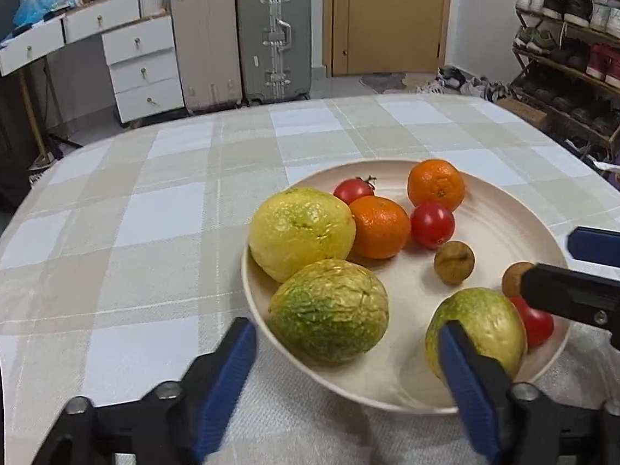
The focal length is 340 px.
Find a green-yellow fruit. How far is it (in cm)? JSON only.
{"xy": [302, 227], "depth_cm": 15.5}
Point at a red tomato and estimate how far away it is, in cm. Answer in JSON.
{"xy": [432, 222], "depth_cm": 20.1}
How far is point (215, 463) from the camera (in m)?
0.114
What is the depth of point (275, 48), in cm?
142.3
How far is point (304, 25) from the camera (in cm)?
140.1
